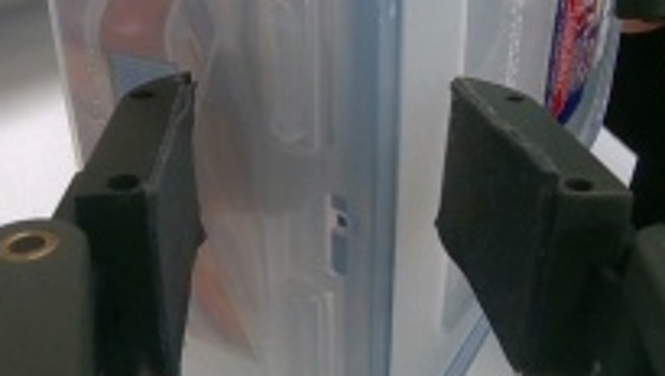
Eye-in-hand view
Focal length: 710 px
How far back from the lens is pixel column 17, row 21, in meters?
approx. 0.297 m
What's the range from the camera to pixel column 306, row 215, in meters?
approx. 0.121 m
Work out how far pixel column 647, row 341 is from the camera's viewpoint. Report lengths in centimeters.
approx. 7.2 cm
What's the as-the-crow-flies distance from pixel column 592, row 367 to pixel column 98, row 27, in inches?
approx. 4.2 in
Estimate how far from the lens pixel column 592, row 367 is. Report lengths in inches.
approx. 3.5 in
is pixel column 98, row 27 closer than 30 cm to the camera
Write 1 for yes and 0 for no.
1
